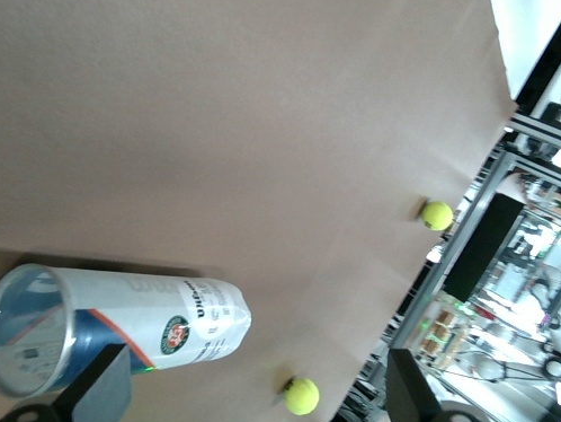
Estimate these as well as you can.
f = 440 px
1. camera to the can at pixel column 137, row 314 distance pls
29.0 cm
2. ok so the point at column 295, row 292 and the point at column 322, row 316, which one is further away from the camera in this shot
the point at column 322, row 316
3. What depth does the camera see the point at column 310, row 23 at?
37.1 cm
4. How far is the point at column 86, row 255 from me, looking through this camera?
31.2 cm
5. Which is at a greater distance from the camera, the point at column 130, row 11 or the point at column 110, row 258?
the point at column 110, row 258
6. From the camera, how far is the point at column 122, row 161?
29.5 cm
